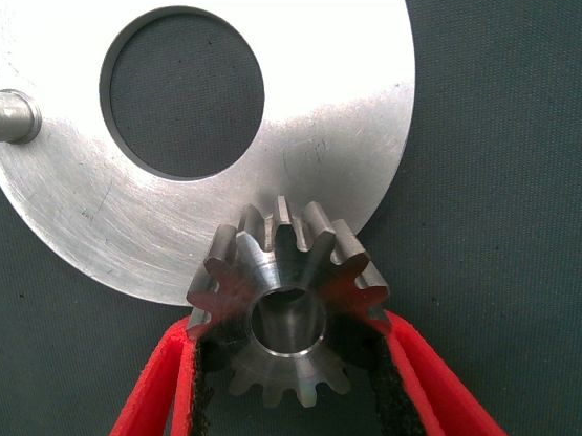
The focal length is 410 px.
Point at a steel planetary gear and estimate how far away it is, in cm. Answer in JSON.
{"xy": [280, 281], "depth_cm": 7.9}
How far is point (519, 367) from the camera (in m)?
0.14
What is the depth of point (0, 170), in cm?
12.7
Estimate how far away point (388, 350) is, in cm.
7.7
